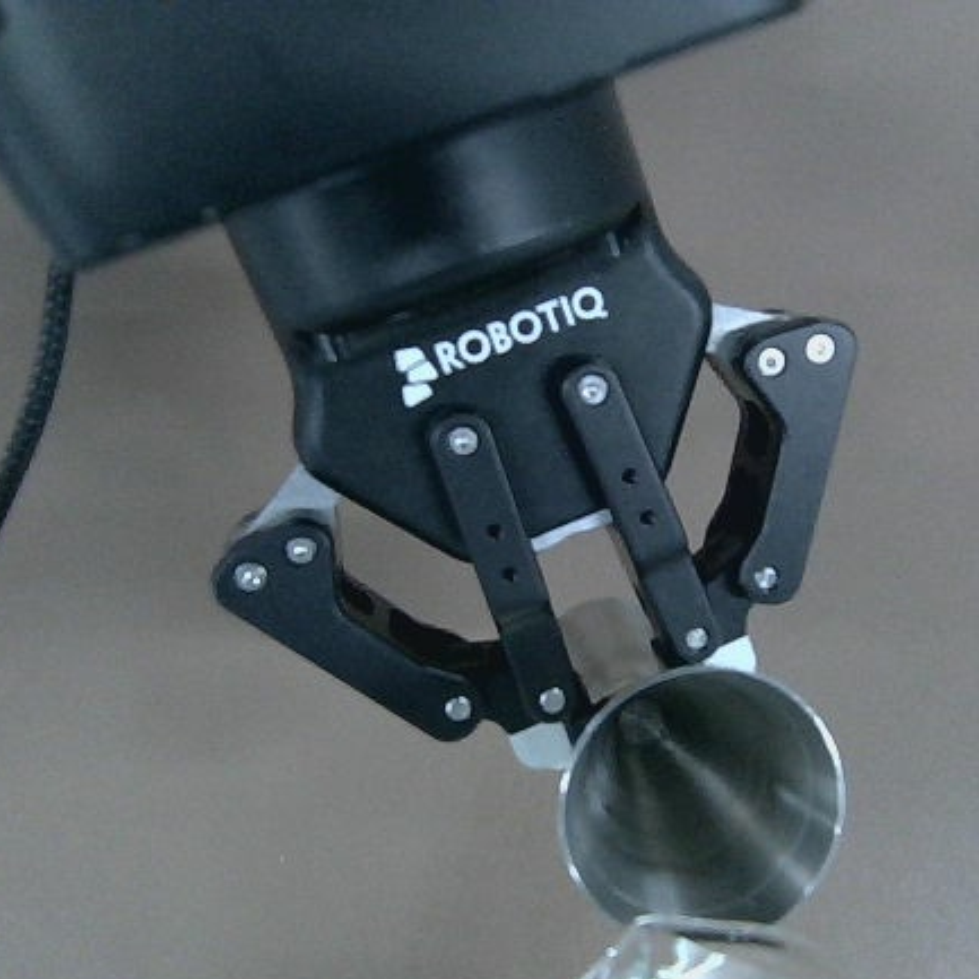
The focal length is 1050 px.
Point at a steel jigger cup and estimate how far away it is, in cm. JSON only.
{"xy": [704, 778], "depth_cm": 20.6}
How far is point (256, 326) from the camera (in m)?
0.387
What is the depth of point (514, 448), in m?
0.194
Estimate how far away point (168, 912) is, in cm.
35.3
